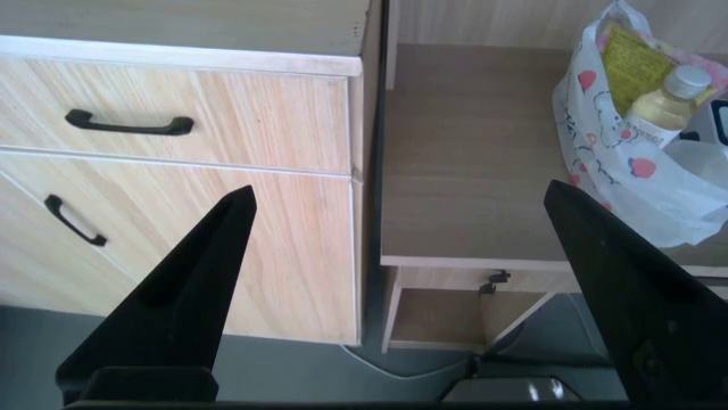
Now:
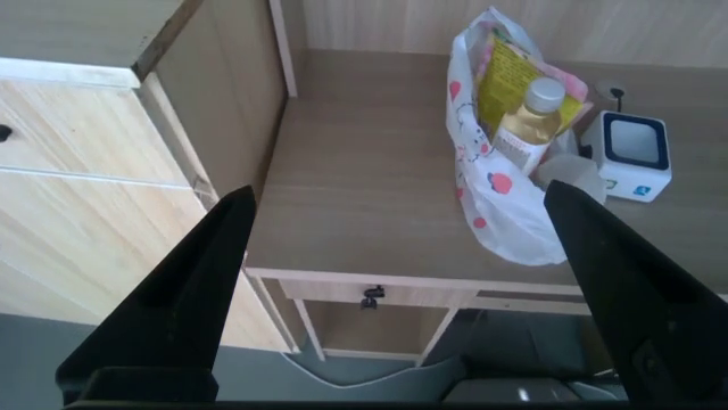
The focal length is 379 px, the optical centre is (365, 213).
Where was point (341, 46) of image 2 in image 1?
[426, 39]
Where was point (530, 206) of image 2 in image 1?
[671, 190]
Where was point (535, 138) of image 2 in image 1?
[673, 124]
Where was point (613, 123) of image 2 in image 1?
[721, 109]
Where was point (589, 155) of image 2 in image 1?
[696, 141]
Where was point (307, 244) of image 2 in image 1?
[438, 232]
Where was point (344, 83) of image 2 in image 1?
[435, 76]
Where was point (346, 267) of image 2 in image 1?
[481, 253]
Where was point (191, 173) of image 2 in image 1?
[351, 162]
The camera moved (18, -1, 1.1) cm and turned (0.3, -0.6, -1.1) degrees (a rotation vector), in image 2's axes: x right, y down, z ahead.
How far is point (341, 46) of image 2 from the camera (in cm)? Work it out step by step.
In image 1: (426, 39)
Lens distortion: small
Corrected for the turn = (426, 39) rotated by (-0.3, 0.6, 1.1) degrees = (433, 42)
Disparity in x = 433 − 341 = 92 px
Pixels from centre = 433 − 365 = 68 px
Depth = (focal length × move right − pixels from centre × move ahead) ÷ disparity = (379 × 18 − 68 × 1.1) ÷ 92 = (6822 − 74.8) ÷ 92 = 6747.2 ÷ 92 = 73.3 cm
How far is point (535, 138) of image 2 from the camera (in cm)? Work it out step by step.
In image 1: (673, 124)
Lens distortion: small
Corrected for the turn = (673, 124) rotated by (-0.3, 0.6, 1.1) degrees = (681, 131)
Disparity in x = 681 − 535 = 146 px
Pixels from centre = 681 − 365 = 316 px
Depth = (focal length × move right − pixels from centre × move ahead) ÷ disparity = (379 × 18 − 316 × 1.1) ÷ 146 = (6822 − 347.6) ÷ 146 = 6474.4 ÷ 146 = 44.3 cm
